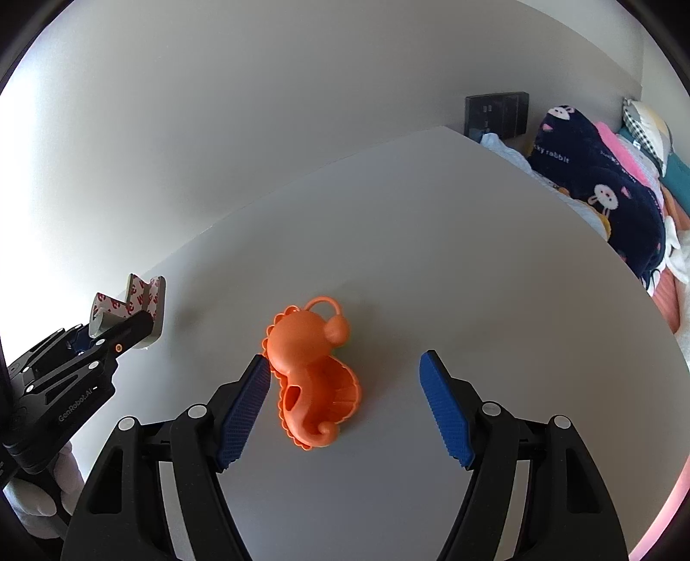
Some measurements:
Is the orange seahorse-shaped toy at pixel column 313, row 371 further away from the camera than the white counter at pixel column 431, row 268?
No.
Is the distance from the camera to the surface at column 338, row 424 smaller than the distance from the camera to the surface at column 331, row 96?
Yes.
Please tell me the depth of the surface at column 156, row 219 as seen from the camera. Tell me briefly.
Around 20.8 cm.
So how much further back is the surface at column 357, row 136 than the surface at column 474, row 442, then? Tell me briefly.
by 19.0 cm
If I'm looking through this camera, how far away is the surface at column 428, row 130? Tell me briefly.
It's 27.6 cm away.
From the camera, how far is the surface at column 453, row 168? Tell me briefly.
Looks like 22.8 cm.
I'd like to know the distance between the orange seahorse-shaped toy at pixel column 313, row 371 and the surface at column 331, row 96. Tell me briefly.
Best guess: 24.1 cm.
